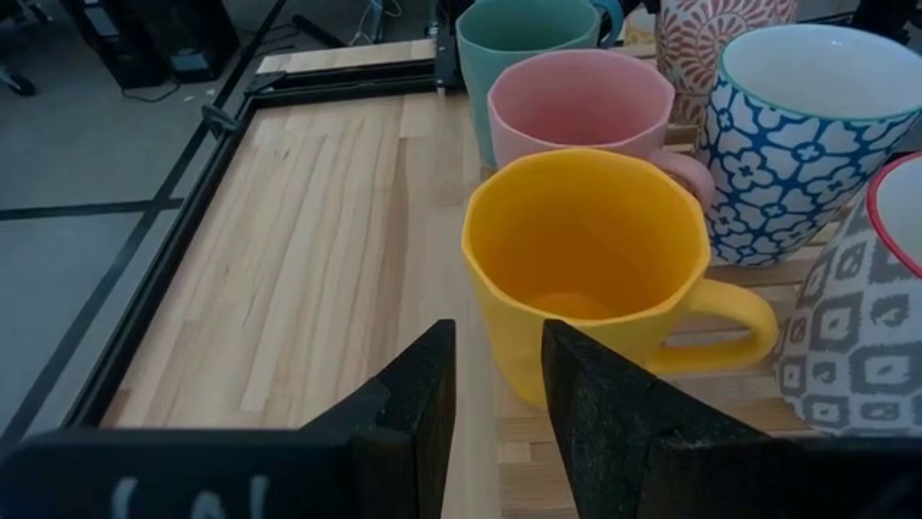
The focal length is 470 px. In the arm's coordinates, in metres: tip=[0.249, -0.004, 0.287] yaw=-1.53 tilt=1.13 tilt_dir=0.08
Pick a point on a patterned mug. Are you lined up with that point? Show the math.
Patterned mug: at (850, 353)
Going straight down, the gripper lands: below the picture
Gap right in the picture ≈ 0.124 m
Gap up in the picture ≈ 0.030 m
Picture right, in the arm's axes = (cos(yaw), sin(yaw)) = (cos(-1.53), sin(-1.53)) = (0.041, -0.999)
Picture up, in the arm's axes = (-sin(yaw), cos(yaw)) = (0.999, 0.041)
Move = gap right × picture right + gap up × picture up = 0.124 × (0.041, -0.999) + 0.030 × (0.999, 0.041) = (0.035, -0.123) m
Target = tip + move = (0.249, -0.004) + (0.035, -0.123) = (0.284, -0.127) m
Distance to move = √(0.035² + (-0.123)²) = 0.128 m
Lined up (within 0.02 m)? 0.128 ≥ 0.02, so no
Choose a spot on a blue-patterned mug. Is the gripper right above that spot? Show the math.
Blue-patterned mug: at (814, 101)
Going straight down, the gripper lands: below the picture
Gap right in the picture ≈ 0.159 m
Gap up in the picture ≈ 0.152 m
Picture right, in the arm's axes = (cos(yaw), sin(yaw)) = (cos(-1.53), sin(-1.53)) = (0.041, -0.999)
Picture up, in the arm's axes = (-sin(yaw), cos(yaw)) = (0.999, 0.041)
Move = gap right × picture right + gap up × picture up = 0.159 × (0.041, -0.999) + 0.152 × (0.999, 0.041) = (0.158, -0.153) m
Target = tip + move = (0.249, -0.004) + (0.158, -0.153) = (0.407, -0.157) m
Distance to move = √(0.158² + (-0.153)²) = 0.220 m
Lined up (within 0.02 m)? 0.220 ≥ 0.02, so no
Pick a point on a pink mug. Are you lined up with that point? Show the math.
Pink mug: at (574, 98)
Going straight down, the gripper lands: below the picture
Gap right in the picture ≈ 0.048 m
Gap up in the picture ≈ 0.183 m
Picture right, in the arm's axes = (cos(yaw), sin(yaw)) = (cos(-1.53), sin(-1.53)) = (0.041, -0.999)
Picture up, in the arm's axes = (-sin(yaw), cos(yaw)) = (0.999, 0.041)
Move = gap right × picture right + gap up × picture up = 0.048 × (0.041, -0.999) + 0.183 × (0.999, 0.041) = (0.185, -0.040) m
Target = tip + move = (0.249, -0.004) + (0.185, -0.040) = (0.434, -0.044) m
Distance to move = √(0.185² + (-0.040)²) = 0.189 m
Lined up (within 0.02 m)? 0.189 ≥ 0.02, so no
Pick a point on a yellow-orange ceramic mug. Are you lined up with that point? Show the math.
Yellow-orange ceramic mug: at (587, 251)
Going straight down, the gripper lands: below the picture
Gap right in the picture ≈ 0.042 m
Gap up in the picture ≈ 0.099 m
Picture right, in the arm's axes = (cos(yaw), sin(yaw)) = (cos(-1.53), sin(-1.53)) = (0.041, -0.999)
Picture up, in the arm's axes = (-sin(yaw), cos(yaw)) = (0.999, 0.041)
Move = gap right × picture right + gap up × picture up = 0.042 × (0.041, -0.999) + 0.099 × (0.999, 0.041) = (0.101, -0.038) m
Target = tip + move = (0.249, -0.004) + (0.101, -0.038) = (0.350, -0.042) m
Distance to move = √(0.101² + (-0.038)²) = 0.108 m
Lined up (within 0.02 m)? 0.108 ≥ 0.02, so no
